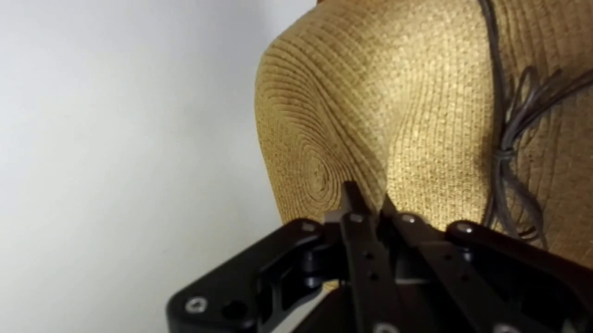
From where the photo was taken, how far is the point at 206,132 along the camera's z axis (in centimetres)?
45.5

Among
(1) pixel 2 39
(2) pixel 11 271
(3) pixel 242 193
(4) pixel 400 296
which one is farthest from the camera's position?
(3) pixel 242 193

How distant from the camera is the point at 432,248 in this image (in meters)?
0.10

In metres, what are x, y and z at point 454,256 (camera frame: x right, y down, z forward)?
(0.045, 0.026, 0.097)

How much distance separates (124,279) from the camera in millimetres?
446

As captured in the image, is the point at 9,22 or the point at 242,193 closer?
the point at 9,22

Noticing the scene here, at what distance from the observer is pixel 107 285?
436 millimetres

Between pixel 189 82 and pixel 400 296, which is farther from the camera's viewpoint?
pixel 189 82

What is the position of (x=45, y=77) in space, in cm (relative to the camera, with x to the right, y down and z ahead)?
(-25.0, -9.0, 33.6)

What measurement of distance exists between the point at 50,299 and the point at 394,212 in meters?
0.45

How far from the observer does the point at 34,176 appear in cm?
35.5

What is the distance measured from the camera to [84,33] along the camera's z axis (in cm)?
34.6

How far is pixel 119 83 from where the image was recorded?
0.38 m

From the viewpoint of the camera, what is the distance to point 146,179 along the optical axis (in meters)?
0.42

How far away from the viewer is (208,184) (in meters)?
0.48

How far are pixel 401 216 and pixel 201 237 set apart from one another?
16.48 inches

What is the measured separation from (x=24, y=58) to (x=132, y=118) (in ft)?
0.36

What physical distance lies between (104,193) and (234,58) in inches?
9.07

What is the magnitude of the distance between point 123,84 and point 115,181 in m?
0.12

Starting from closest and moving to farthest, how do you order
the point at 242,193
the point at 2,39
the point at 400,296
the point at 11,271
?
the point at 400,296 < the point at 2,39 < the point at 11,271 < the point at 242,193

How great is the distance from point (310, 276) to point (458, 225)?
0.183 feet

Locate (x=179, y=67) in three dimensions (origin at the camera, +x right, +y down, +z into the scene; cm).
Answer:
(-14.4, -12.1, 41.0)
